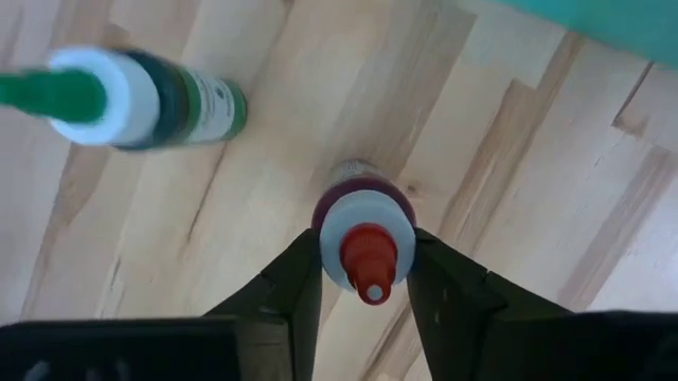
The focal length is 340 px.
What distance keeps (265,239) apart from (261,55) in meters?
0.102

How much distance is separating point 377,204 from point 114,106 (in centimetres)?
7.7

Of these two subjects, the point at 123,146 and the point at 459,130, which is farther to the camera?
the point at 459,130

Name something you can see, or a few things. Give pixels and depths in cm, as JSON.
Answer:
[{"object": "red-capped food coloring bottle", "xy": [364, 238], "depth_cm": 8.9}]

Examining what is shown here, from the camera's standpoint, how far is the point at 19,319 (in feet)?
0.716

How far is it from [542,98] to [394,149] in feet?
0.263

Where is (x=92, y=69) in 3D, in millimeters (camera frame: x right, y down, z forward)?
(-66, -33, 92)

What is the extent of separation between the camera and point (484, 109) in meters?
0.180

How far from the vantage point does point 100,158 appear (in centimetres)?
19.7

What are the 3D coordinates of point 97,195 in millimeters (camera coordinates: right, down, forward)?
(-140, 3, 201)

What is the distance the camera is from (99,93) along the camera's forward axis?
0.301 ft

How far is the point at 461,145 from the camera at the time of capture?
0.602 ft

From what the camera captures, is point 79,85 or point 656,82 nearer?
point 79,85

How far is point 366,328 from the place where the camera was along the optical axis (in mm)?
205

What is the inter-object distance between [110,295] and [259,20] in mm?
187

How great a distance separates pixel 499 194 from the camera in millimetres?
187

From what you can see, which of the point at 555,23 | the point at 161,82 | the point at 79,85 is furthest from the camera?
the point at 555,23

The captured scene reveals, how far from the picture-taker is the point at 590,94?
0.574ft
